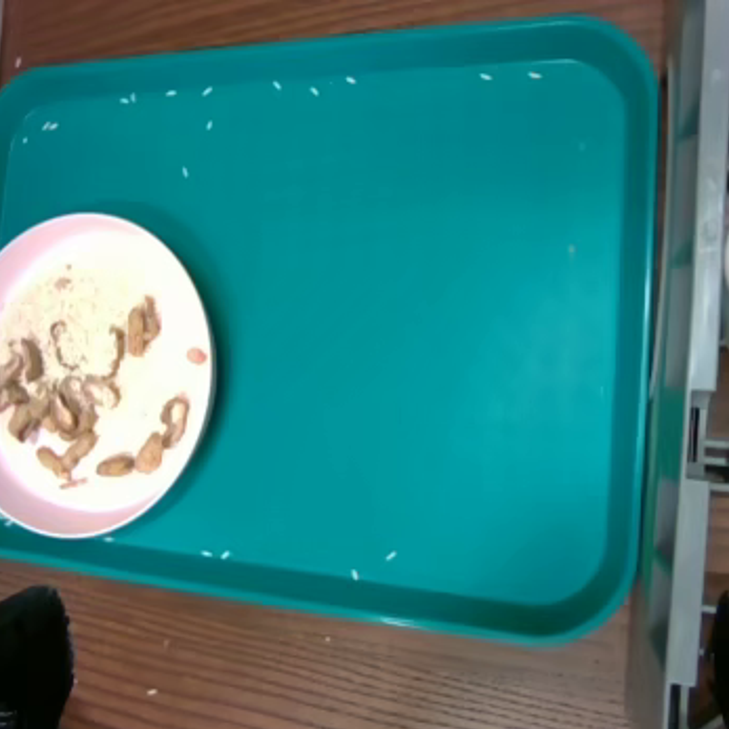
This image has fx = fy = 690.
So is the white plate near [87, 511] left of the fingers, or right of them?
left
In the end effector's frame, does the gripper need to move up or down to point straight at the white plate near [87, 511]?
down
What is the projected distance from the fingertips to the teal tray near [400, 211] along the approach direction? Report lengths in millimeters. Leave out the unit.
292
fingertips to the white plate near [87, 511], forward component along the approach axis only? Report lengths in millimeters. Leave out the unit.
250
